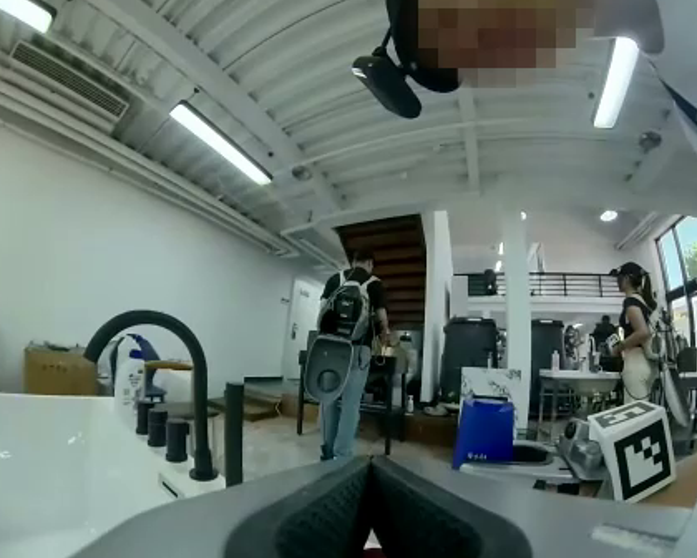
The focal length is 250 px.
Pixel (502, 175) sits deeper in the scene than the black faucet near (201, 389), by 2.15 m.
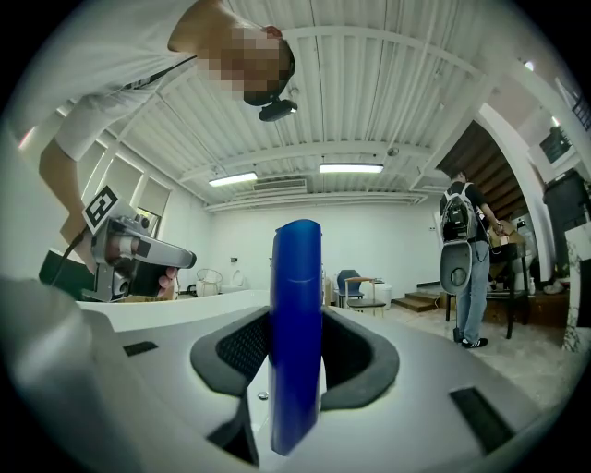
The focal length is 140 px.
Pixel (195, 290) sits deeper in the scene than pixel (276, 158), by 1.02 m.
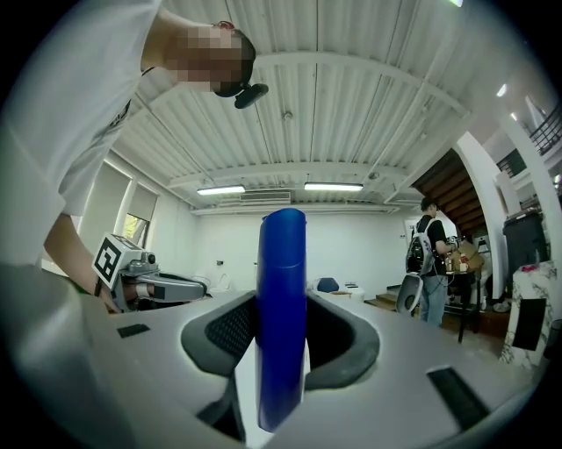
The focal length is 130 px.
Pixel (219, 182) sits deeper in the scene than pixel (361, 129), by 1.43 m.
